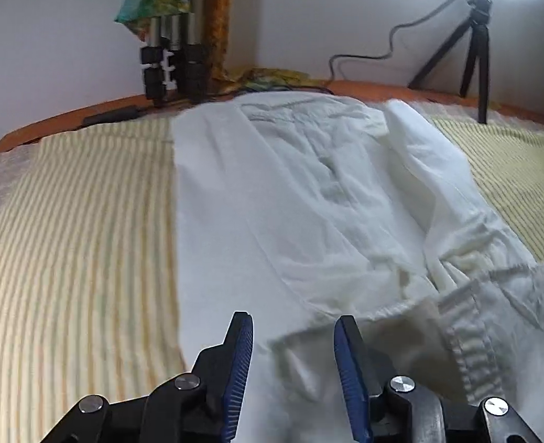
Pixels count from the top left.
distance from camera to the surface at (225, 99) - 0.355 meters
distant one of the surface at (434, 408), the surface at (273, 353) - the surface at (273, 353)
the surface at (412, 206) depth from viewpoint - 0.233 meters
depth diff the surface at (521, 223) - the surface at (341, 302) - 0.075 meters
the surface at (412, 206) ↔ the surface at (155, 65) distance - 0.307 meters
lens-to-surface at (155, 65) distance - 0.319 meters
